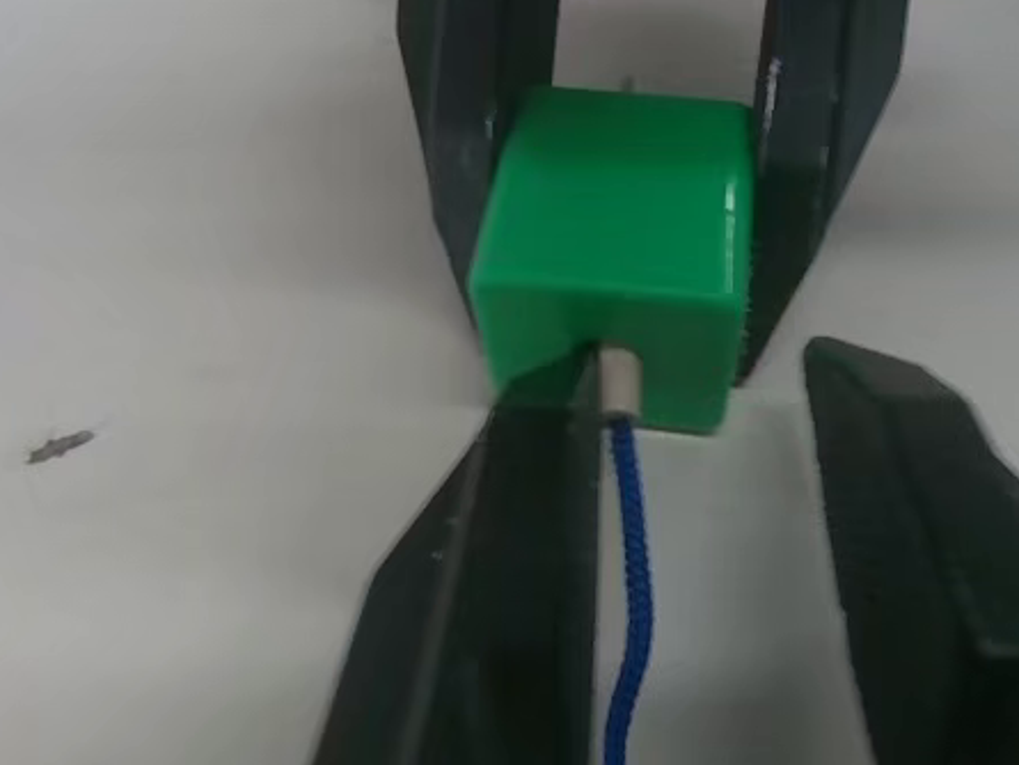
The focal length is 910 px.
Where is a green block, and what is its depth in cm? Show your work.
Pixel: (617, 223)
Edges: (478, 244), (746, 271)
Span in pixels = √((746 − 478)² + (271 − 244)²) = 269 px
True span ≈ 2.9 cm
Depth = focal length × true span ÷ span in pixels = 910 × 2.9 ÷ 269 = 9.8 cm
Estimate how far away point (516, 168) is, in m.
0.103
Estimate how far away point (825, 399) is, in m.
0.097
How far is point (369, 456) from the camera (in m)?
0.114
